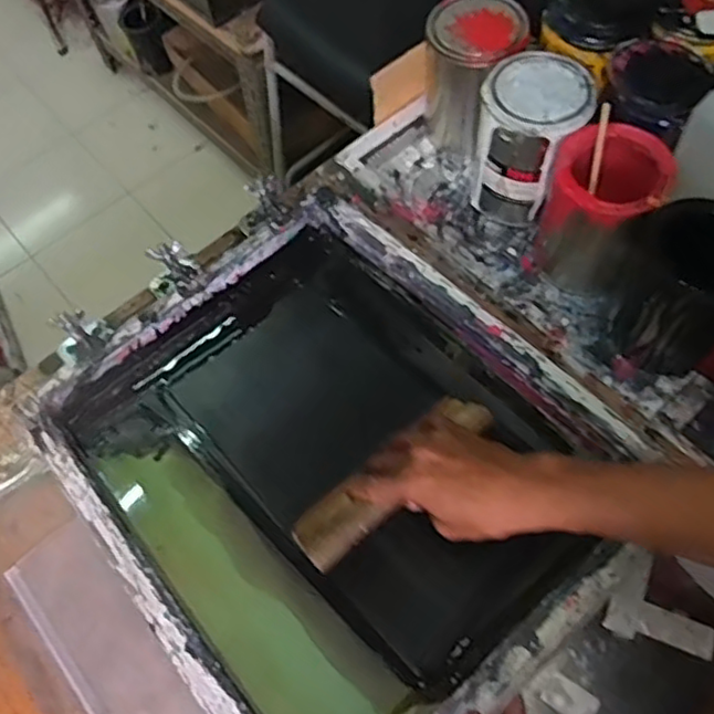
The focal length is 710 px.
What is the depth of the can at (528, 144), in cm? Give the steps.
Edges: (565, 55), (475, 208)
True size ≈ 19.4 cm
Size in pixels = √((565 − 475)² + (208 − 55)²) = 178 px
Distance = focal length × true size ÷ size in pixels = 710 × 19.4 ÷ 178 = 77.4 cm
